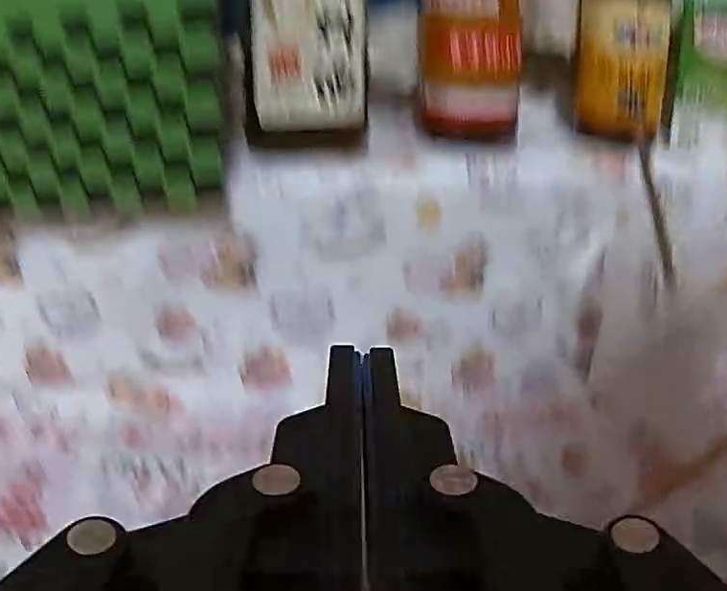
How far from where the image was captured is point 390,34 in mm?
320

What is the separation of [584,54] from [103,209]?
291 mm

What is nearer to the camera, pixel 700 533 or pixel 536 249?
pixel 700 533

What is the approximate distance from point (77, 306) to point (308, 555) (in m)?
0.265

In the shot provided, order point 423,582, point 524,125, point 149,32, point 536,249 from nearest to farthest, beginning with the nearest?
point 423,582
point 149,32
point 536,249
point 524,125

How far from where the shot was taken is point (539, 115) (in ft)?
1.292

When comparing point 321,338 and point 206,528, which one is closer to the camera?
point 206,528

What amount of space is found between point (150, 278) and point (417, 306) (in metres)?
0.149

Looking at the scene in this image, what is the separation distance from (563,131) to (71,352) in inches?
13.39

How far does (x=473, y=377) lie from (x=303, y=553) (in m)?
0.306

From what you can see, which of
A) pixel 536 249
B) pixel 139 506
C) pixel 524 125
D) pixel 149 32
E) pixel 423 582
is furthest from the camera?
pixel 524 125

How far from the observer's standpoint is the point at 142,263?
0.291m

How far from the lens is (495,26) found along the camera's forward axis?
29.1 cm

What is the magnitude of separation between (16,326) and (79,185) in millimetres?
108

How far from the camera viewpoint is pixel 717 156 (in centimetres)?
33.9

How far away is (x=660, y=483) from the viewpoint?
0.284 meters

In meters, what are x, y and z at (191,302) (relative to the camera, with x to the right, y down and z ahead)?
(-0.093, 0.005, 0.308)

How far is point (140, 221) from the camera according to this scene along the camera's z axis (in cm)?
27.9

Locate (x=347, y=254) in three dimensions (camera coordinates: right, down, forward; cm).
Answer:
(-0.9, -2.2, 31.2)

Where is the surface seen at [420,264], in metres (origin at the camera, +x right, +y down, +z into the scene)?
(0.032, -0.017, 0.324)

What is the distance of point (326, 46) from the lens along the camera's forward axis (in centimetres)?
28.2

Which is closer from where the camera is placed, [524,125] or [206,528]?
[206,528]

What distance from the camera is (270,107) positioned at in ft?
0.970
